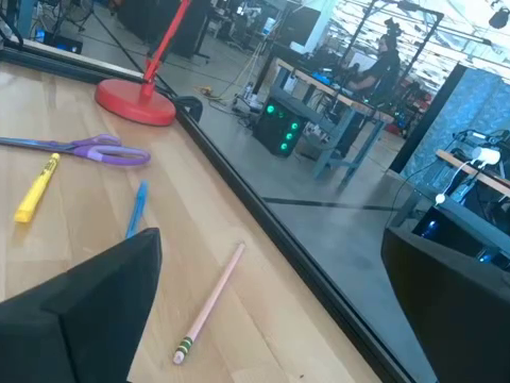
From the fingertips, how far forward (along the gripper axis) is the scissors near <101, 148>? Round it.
About 35 centimeters, forward only.
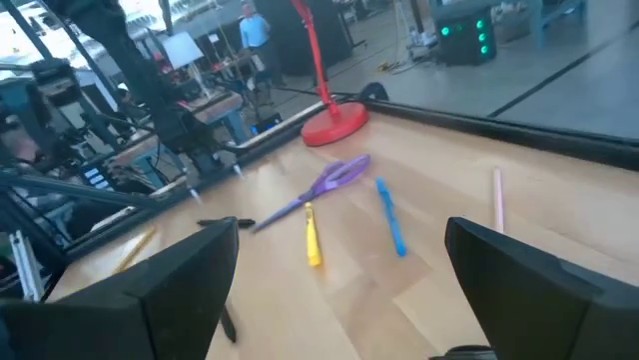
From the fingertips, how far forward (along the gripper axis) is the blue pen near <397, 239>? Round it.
About 19 centimeters, forward only.
